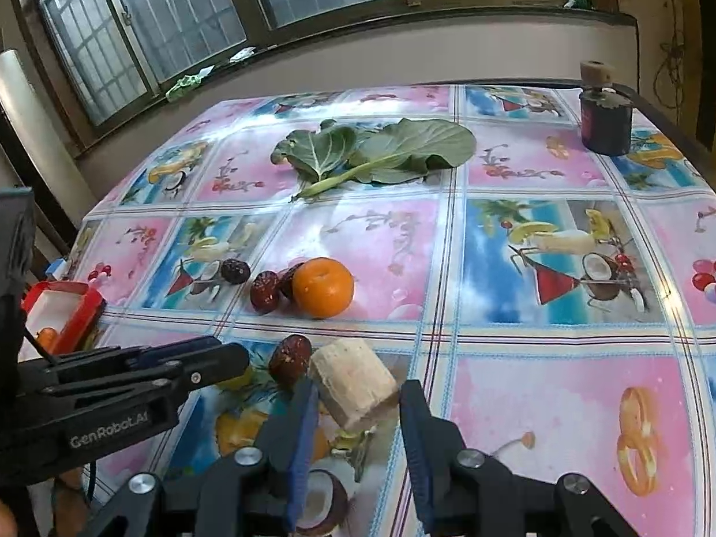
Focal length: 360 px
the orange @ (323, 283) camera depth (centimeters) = 19.9
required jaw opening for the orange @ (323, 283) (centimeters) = 3.6
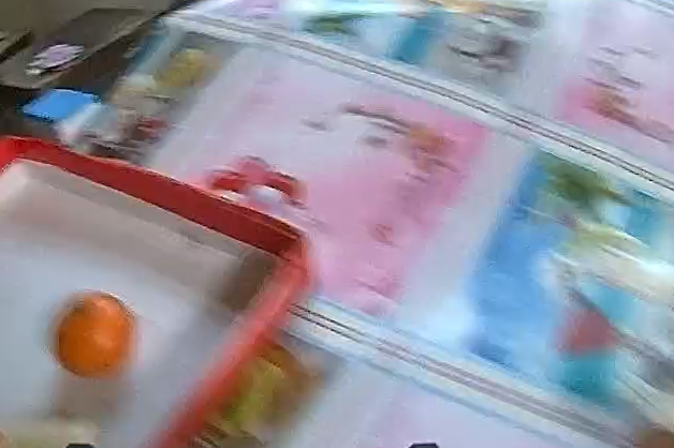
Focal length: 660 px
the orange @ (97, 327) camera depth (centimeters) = 24.4
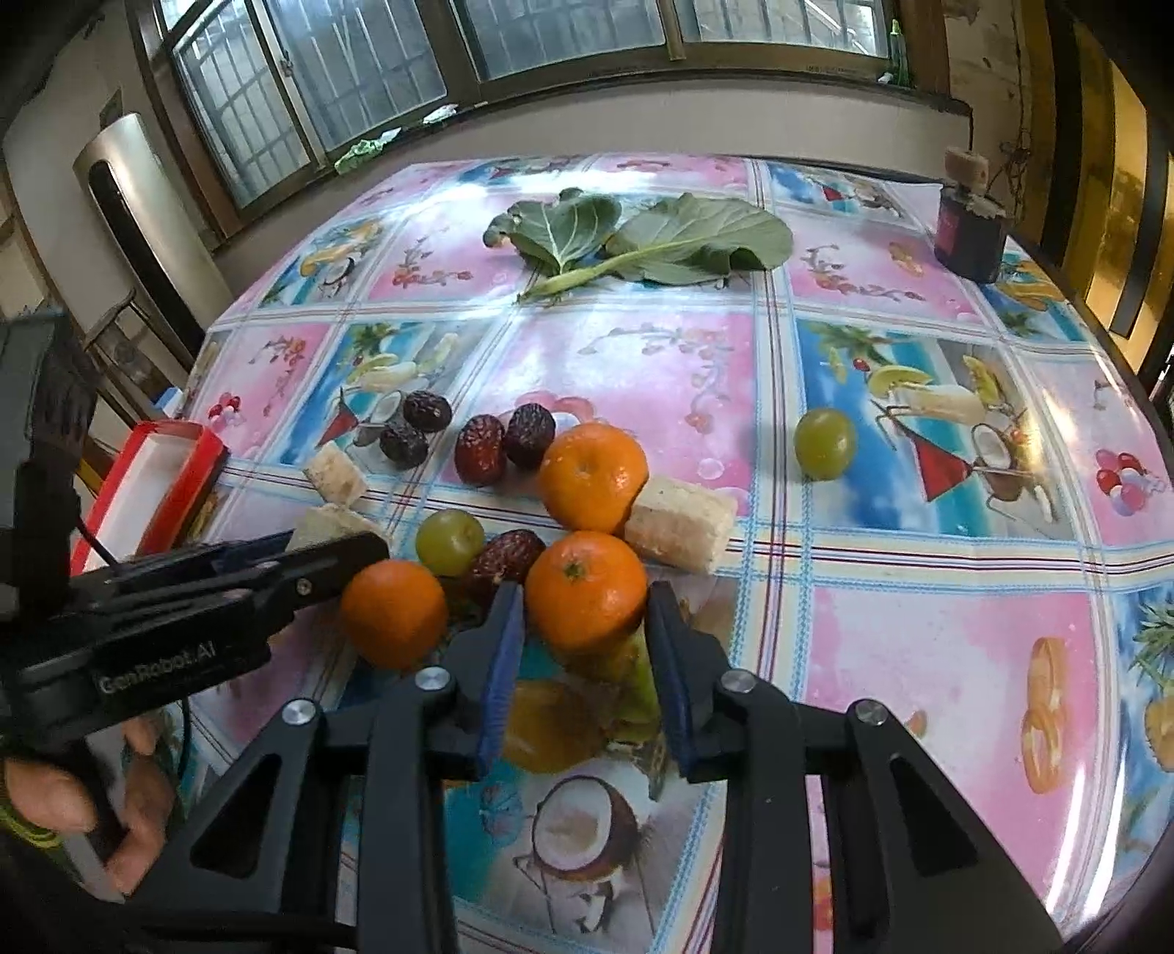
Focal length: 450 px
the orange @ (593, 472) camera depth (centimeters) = 13.3
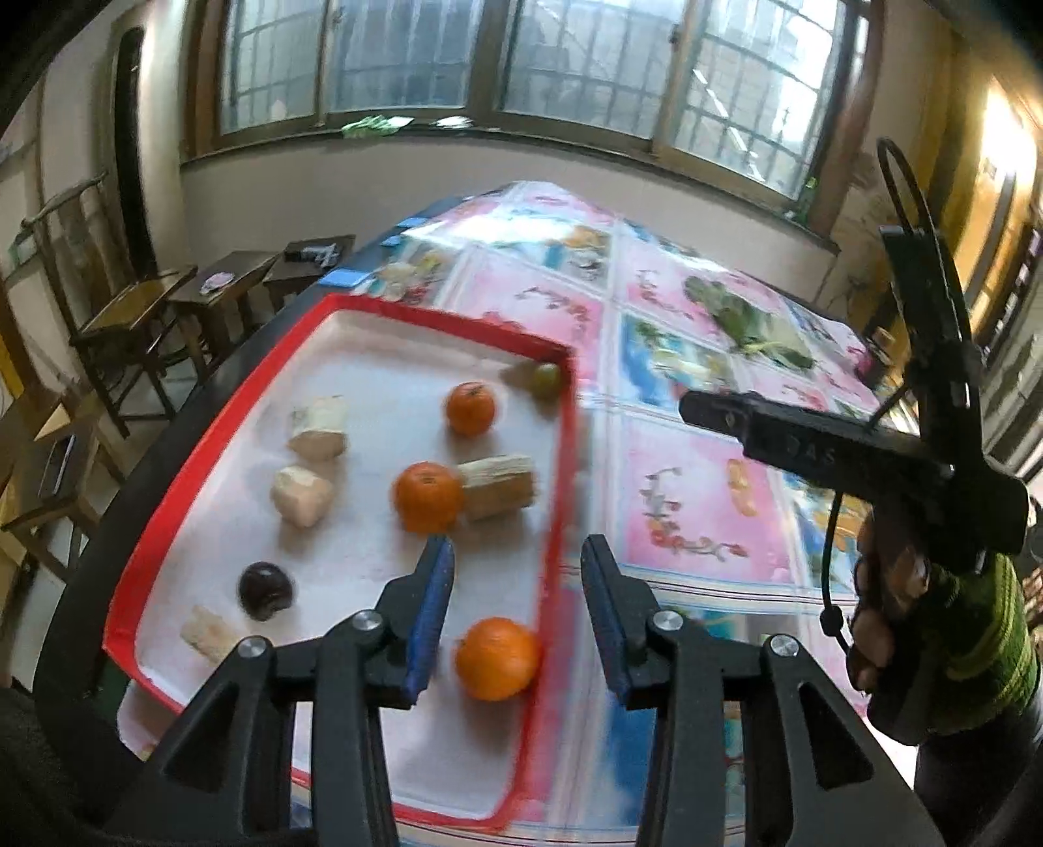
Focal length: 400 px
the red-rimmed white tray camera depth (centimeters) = 13.1
